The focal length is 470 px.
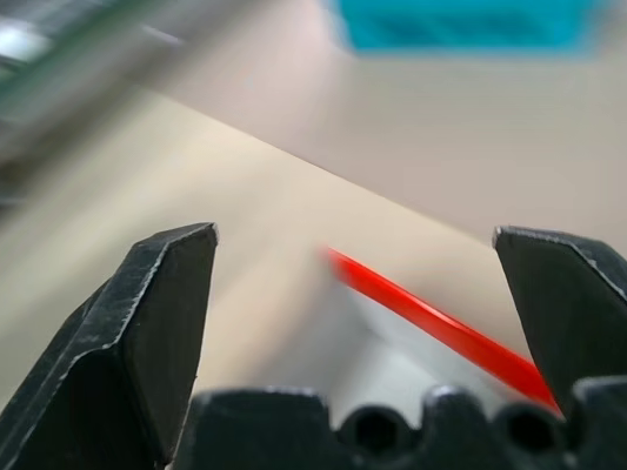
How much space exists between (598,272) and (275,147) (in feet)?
1.139

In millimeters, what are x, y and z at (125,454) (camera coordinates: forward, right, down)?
(65, -26, 30)

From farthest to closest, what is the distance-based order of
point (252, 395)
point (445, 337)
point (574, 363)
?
point (445, 337), point (574, 363), point (252, 395)

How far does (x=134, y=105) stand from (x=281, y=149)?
0.188 metres

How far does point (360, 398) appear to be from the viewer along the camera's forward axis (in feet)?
0.822

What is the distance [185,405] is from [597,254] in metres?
0.070

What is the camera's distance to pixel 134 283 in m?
0.068

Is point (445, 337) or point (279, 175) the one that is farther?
point (279, 175)

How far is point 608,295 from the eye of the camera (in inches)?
2.63

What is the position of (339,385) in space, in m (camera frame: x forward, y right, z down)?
(0.257, 0.014, 0.082)

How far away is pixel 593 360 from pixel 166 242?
70mm

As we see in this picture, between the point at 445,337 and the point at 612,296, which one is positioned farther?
the point at 445,337

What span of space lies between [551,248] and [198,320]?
0.216 feet

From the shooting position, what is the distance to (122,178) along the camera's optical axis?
0.417m

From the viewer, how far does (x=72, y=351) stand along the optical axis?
5.8 cm

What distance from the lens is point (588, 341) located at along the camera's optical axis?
0.072 m

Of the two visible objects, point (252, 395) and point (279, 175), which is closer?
point (252, 395)

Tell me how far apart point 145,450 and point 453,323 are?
140 mm

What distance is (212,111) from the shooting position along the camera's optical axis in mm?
446

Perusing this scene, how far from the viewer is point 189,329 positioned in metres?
0.083

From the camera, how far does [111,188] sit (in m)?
0.411

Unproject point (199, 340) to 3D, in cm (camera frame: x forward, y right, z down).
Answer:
(9.0, -2.2, 2.0)

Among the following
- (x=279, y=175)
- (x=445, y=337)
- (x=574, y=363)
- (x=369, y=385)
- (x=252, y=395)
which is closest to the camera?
(x=252, y=395)
